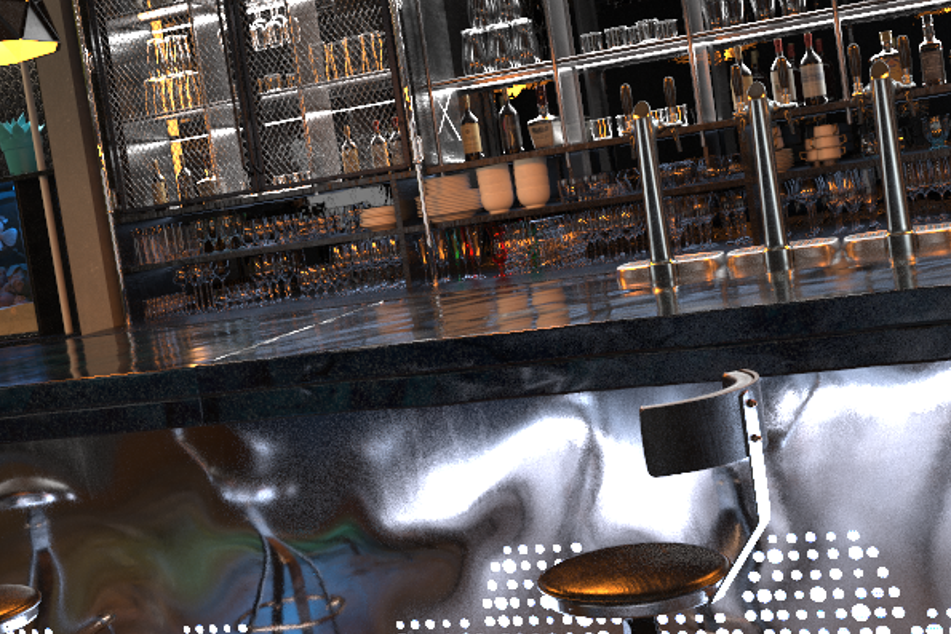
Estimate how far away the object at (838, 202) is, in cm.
565.7
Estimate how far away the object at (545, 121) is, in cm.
617.2
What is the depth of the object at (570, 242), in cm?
608.9
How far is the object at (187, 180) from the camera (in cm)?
689.8
